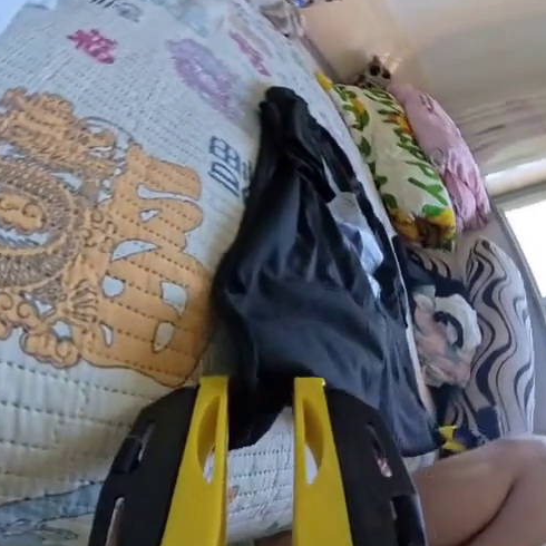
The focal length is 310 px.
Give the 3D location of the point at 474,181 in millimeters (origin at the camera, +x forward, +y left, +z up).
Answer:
(1447, -1014, 536)

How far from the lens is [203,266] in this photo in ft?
0.709

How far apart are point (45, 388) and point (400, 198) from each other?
4.543ft

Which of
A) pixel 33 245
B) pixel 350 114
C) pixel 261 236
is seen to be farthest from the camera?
pixel 350 114

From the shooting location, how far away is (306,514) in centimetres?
5.7

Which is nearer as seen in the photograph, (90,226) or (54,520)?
(54,520)

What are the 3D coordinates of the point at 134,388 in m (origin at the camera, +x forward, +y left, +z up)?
(0.133, 0.067, -0.052)

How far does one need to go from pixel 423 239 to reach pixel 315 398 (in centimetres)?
153.6

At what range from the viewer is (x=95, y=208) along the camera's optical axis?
0.534 ft

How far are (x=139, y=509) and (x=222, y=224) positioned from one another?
0.224m

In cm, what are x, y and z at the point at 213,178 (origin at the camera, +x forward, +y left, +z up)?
(27.4, 5.0, 8.4)

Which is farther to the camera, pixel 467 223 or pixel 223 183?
pixel 467 223

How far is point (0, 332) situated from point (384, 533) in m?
0.145

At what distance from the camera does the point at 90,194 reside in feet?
0.540

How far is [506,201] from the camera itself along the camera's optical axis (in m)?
1.833

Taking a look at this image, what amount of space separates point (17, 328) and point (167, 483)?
0.090 m

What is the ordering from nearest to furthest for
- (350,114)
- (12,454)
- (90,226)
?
(12,454)
(90,226)
(350,114)

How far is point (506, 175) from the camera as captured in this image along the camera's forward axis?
1.754 meters

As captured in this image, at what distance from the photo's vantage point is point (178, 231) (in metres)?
0.212

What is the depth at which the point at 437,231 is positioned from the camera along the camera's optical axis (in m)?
1.402

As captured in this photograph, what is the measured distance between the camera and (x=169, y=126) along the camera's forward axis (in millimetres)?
260

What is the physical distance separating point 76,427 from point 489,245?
5.144 feet

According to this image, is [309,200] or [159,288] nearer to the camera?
[159,288]
